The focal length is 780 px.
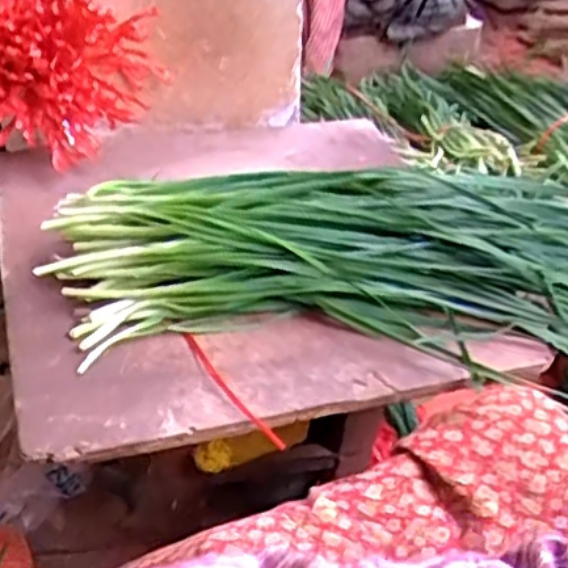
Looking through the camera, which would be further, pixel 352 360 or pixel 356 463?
pixel 356 463

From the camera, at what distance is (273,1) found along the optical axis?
925 mm

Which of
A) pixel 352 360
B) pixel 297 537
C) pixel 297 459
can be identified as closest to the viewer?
pixel 297 537

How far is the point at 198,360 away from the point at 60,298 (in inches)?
5.43

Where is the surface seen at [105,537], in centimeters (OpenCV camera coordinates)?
(-22.6, 32.1, 96.7)

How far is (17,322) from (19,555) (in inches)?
15.90

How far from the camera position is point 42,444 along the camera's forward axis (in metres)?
0.545

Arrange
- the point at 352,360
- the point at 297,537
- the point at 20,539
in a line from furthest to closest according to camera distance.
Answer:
the point at 20,539 → the point at 352,360 → the point at 297,537

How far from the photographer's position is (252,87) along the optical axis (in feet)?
3.393

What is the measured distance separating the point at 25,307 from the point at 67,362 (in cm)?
7.7

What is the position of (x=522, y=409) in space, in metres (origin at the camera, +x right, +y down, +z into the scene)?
(0.170, 0.090, 0.558)

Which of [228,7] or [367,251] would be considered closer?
[367,251]

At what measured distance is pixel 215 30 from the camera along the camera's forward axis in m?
0.954

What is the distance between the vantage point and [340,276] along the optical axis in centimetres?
67.2

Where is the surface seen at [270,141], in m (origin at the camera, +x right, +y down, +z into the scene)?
(-0.018, -0.192, 1.053)

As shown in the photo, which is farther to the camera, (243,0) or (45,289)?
(243,0)

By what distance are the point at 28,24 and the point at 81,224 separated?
0.246 m

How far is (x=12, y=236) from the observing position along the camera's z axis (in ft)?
2.437

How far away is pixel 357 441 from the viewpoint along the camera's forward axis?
2.736ft

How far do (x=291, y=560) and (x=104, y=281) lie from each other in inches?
16.35

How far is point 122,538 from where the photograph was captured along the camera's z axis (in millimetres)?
964

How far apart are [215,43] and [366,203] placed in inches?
14.48

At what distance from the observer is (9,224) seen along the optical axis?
0.761 meters
